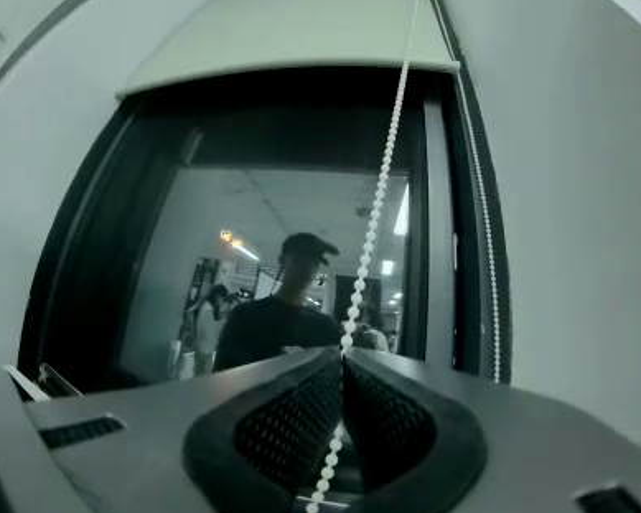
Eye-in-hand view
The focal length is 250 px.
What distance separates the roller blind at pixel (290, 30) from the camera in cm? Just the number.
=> 40
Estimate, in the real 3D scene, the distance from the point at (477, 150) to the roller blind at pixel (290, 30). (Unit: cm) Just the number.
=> 46
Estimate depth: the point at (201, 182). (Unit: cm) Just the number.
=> 40
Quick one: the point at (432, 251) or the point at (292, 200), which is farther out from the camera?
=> point at (292, 200)
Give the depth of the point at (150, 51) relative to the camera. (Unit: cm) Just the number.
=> 46
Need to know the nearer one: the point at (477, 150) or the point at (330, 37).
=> point at (477, 150)
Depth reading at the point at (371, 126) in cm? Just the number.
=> 38
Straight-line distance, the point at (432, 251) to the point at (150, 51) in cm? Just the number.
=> 81
